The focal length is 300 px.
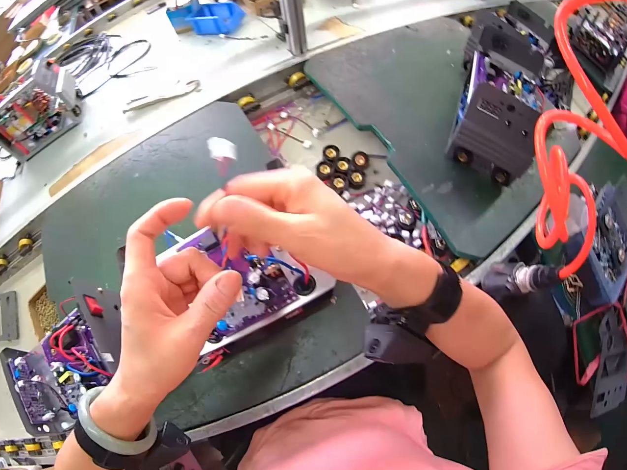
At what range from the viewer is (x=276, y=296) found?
0.323 meters

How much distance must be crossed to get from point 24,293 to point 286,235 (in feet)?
2.985

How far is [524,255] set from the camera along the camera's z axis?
0.507 m

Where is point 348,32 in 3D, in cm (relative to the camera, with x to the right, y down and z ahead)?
(11.9, -54.9, 68.6)

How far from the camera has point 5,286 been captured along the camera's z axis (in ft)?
1.740

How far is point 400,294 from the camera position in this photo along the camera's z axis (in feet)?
0.701

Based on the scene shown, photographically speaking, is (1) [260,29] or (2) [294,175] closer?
(2) [294,175]

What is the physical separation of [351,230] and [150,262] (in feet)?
0.433

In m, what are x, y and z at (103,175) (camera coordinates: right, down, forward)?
(-0.480, -0.133, 0.560)

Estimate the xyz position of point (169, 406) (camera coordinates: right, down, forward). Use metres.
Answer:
(-0.231, 0.303, 0.414)

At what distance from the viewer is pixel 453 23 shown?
74.4 cm

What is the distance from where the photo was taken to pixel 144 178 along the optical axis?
54.8cm

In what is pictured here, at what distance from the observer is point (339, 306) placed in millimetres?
464

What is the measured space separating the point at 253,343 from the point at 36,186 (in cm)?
76.6

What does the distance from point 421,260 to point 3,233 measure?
1.025 meters

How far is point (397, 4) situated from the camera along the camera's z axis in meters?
0.760

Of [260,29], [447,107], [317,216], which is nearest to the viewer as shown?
[317,216]

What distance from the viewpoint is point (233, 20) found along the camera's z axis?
705mm

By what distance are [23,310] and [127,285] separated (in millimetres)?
826

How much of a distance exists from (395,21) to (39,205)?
1.161m

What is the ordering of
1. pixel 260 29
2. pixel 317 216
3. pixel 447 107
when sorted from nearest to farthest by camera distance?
pixel 317 216, pixel 447 107, pixel 260 29

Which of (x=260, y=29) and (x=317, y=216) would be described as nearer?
(x=317, y=216)

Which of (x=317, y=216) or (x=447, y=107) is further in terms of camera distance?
(x=447, y=107)
